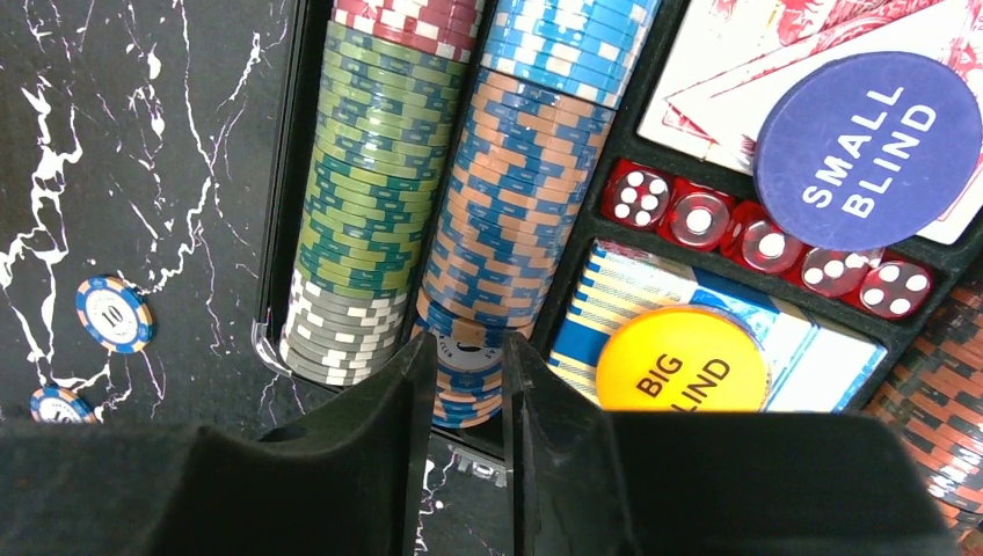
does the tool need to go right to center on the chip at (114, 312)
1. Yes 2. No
2
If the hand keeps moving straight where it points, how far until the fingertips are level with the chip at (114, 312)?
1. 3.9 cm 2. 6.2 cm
2
